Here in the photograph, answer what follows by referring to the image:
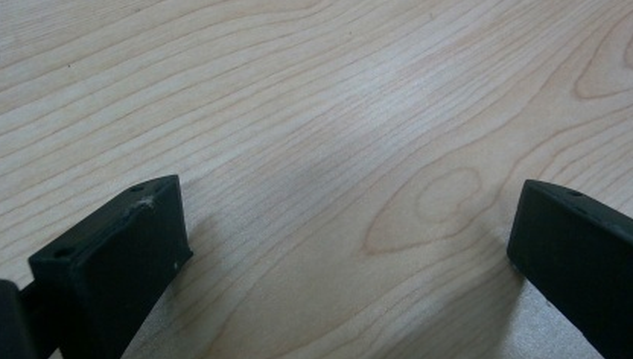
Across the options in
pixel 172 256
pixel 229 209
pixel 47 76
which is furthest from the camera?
pixel 47 76

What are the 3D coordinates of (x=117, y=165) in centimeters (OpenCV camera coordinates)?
(-6.6, -0.5, 10.9)

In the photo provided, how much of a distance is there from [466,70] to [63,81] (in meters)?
0.152

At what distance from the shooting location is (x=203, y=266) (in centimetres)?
9.6

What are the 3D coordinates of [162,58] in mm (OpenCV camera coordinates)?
(-60, -47, 127)

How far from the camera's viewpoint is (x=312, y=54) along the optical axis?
12.8 cm

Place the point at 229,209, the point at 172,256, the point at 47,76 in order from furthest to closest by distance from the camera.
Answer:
1. the point at 47,76
2. the point at 229,209
3. the point at 172,256

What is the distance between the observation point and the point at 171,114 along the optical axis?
0.117 meters

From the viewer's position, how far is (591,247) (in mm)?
64

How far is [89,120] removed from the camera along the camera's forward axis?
115 mm

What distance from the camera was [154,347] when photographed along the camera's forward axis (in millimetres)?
88

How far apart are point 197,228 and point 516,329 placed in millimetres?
95

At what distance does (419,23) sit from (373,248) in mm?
96

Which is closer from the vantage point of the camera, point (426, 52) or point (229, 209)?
point (229, 209)

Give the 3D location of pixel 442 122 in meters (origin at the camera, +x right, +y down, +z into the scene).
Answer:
(0.044, -0.020, 0.116)

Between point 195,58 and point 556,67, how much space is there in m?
0.139

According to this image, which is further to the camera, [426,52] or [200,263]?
[426,52]

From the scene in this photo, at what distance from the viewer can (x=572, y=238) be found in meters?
0.068

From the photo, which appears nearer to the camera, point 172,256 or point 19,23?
point 172,256

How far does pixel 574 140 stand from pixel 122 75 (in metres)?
0.165

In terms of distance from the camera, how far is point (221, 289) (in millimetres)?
93

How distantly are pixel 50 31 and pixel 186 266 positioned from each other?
0.116 metres

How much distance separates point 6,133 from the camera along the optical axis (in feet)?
0.372
